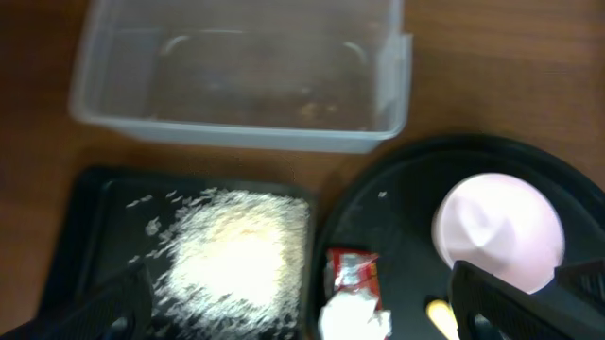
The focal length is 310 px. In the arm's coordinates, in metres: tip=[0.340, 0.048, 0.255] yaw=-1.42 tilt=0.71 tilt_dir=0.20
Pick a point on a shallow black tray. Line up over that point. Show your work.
Shallow black tray: pixel (104, 236)
Spot straight below the gripper: (310, 258)
Offset right in the image: about -0.245 m
Offset up in the image: about 0.020 m
Image right, in the arm's axes = (cos(yaw), sin(yaw)) = (cos(-1.42), sin(-1.42)) = (0.150, -0.989)
Image up, in the arm's axes = (-sin(yaw), cos(yaw)) = (0.989, 0.150)
Move = offset right * image right + offset up * image up = -0.245 * (0.150, -0.989) + 0.020 * (0.989, 0.150) = (-0.017, 0.245) m
Target = tip + move = (0.340, 0.048) + (-0.017, 0.245) = (0.323, 0.293) m
Length of the move = sqrt((-0.017)^2 + 0.245^2) = 0.246 m
Lined up before moving (within 0.02 m)? 0.246 >= 0.02, so no
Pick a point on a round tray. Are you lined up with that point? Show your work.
Round tray: pixel (381, 217)
Spot straight below the gripper: (310, 258)
Offset right in the image: about 0.081 m
Offset up in the image: about 0.045 m
Image right, in the arm's axes = (cos(yaw), sin(yaw)) = (cos(-1.42), sin(-1.42)) = (0.150, -0.989)
Image up, in the arm's axes = (-sin(yaw), cos(yaw)) = (0.989, 0.150)
Move = offset right * image right + offset up * image up = 0.081 * (0.150, -0.989) + 0.045 * (0.989, 0.150) = (0.057, -0.073) m
Target = tip + move = (0.340, 0.048) + (0.057, -0.073) = (0.397, -0.025) m
Length of the move = sqrt(0.057^2 + (-0.073)^2) = 0.093 m
Lined up (within 0.02 m)? 0.093 >= 0.02, so no
